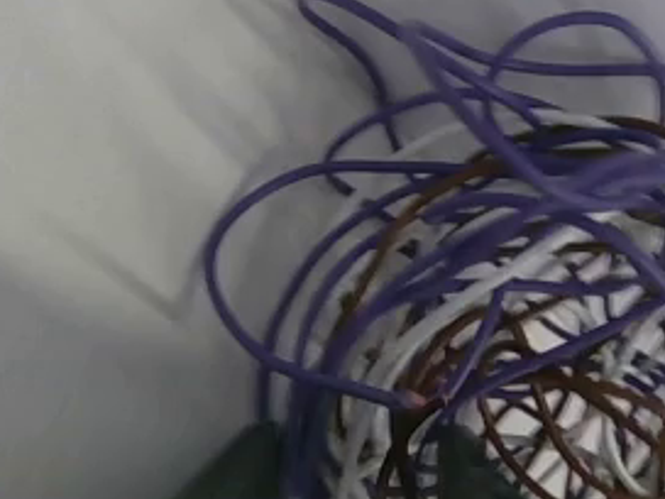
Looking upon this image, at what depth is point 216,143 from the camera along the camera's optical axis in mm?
153

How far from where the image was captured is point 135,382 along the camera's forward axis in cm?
13.6

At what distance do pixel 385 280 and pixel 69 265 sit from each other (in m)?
0.053

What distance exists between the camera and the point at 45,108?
129 mm

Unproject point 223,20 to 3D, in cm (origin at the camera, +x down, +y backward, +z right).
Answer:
(-3.6, -15.7, -1.7)

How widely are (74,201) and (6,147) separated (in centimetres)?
1.2

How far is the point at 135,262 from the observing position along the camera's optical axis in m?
0.138

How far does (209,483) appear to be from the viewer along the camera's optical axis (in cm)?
11.4

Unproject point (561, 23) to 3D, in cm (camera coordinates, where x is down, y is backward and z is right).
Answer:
(-3.7, -16.2, 3.8)

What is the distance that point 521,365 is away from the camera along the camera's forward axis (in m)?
0.148

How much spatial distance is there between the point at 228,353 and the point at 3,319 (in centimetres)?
4.0

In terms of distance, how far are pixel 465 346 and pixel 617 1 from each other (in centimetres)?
6.1

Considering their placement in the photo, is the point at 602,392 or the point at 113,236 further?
the point at 602,392

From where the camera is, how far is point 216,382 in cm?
14.8

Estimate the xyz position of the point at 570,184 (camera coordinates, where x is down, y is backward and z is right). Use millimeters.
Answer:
(-10, -150, 37)

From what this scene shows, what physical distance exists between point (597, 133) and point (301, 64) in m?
0.052

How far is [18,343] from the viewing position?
12.2 cm

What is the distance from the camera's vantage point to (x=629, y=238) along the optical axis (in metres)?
0.153
